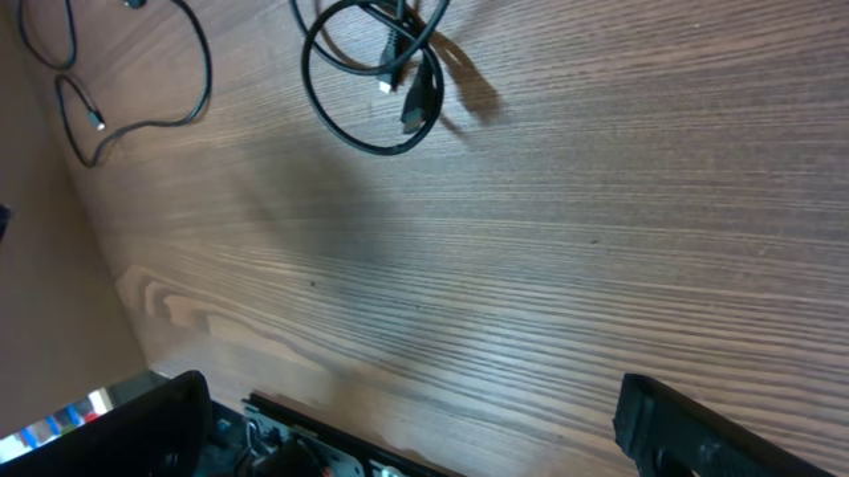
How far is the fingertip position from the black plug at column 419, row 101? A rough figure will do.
0.20 m, roughly.
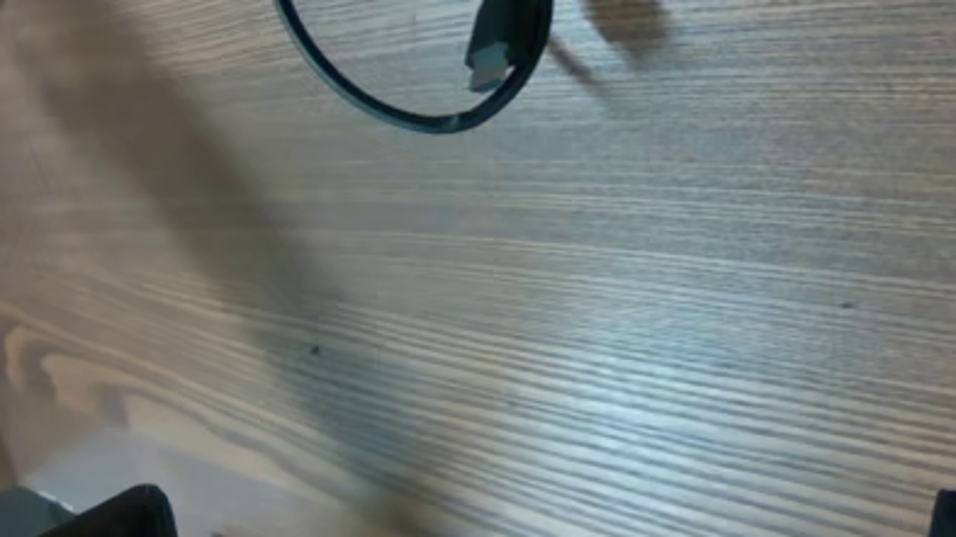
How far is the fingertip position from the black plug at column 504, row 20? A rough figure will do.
0.17 m, roughly.
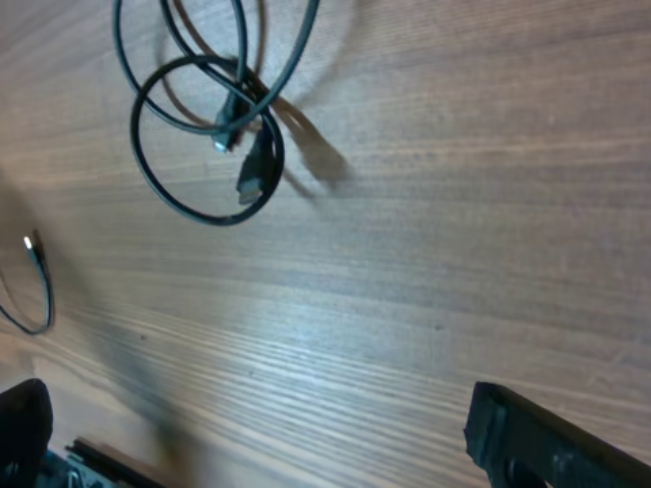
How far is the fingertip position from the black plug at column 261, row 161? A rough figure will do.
0.18 m, roughly.
